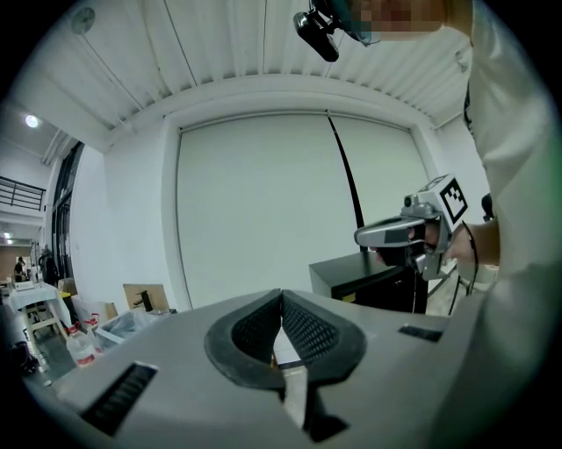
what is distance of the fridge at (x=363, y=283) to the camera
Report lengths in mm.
393

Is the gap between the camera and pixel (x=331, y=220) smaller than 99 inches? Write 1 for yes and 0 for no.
1

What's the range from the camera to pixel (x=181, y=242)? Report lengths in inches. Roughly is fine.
42

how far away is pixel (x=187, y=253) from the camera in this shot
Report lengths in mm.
1063

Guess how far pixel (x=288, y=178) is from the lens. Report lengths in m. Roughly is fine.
1.24

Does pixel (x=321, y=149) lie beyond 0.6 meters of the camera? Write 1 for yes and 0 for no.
1

